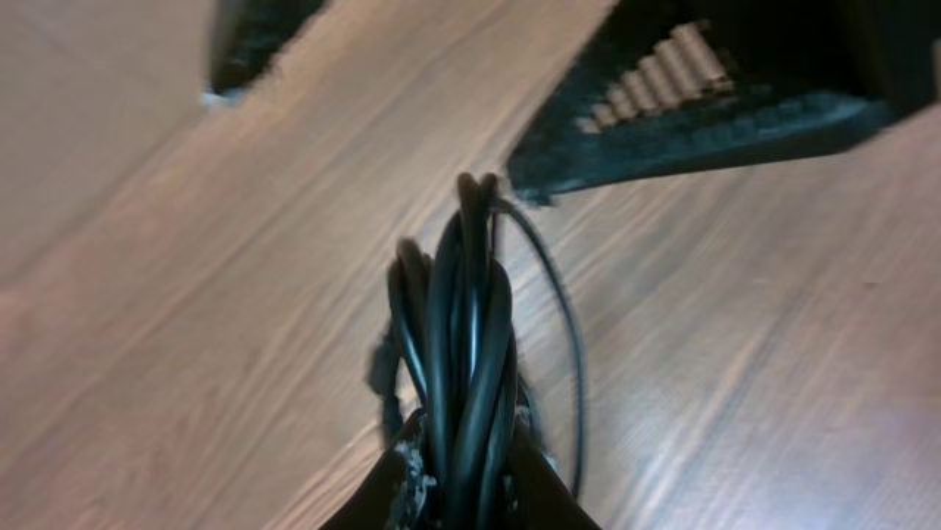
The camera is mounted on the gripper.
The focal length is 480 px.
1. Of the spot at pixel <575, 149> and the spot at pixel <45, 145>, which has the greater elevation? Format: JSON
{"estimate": "spot at pixel <575, 149>"}
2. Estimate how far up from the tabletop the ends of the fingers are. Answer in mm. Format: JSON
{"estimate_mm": 287}
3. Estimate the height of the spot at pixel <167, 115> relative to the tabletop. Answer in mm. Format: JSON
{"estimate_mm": 19}
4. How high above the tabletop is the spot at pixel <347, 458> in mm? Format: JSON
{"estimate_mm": 0}
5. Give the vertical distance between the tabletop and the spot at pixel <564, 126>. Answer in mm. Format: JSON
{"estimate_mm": 277}
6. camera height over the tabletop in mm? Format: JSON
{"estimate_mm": 387}
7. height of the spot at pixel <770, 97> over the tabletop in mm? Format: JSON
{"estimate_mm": 300}
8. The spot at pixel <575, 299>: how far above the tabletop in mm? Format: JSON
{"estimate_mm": 0}
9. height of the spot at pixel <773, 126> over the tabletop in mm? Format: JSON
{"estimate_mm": 299}
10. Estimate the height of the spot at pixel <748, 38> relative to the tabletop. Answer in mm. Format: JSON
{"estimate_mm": 300}
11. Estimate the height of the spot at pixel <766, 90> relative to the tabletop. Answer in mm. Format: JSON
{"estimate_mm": 300}
